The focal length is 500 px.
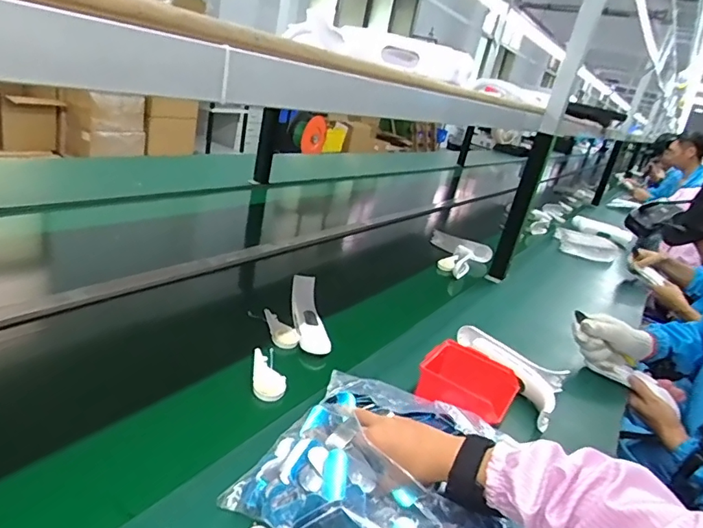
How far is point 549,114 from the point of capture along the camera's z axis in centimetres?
118.5

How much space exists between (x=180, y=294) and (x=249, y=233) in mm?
350

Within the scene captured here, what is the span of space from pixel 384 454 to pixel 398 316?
0.77 meters

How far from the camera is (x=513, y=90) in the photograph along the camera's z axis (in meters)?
1.36

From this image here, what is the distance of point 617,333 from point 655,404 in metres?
0.14

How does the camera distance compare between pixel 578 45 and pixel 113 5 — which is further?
pixel 578 45

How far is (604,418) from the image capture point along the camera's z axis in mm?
848

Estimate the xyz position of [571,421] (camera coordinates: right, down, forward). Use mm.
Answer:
(361, 258, 816)

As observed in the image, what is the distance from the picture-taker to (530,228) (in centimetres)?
208.4

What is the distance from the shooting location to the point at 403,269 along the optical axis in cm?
172.6

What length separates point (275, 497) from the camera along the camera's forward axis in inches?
19.62

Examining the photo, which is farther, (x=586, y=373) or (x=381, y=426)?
(x=586, y=373)

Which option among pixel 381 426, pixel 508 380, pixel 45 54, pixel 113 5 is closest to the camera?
pixel 113 5

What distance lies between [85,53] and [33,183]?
0.95 m

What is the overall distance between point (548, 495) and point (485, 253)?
1062 mm

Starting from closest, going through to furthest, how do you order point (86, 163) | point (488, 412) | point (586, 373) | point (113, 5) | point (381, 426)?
point (113, 5)
point (381, 426)
point (488, 412)
point (586, 373)
point (86, 163)

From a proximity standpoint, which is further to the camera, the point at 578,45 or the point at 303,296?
the point at 578,45

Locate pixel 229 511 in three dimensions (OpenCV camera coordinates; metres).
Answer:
(-0.123, 0.251, 0.504)

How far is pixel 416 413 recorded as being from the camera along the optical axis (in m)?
0.63

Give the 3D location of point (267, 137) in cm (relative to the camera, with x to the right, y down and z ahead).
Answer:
(-28.0, -41.9, 165.3)

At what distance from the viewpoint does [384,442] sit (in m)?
0.53

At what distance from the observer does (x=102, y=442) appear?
676 mm

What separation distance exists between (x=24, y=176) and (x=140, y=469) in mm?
1924
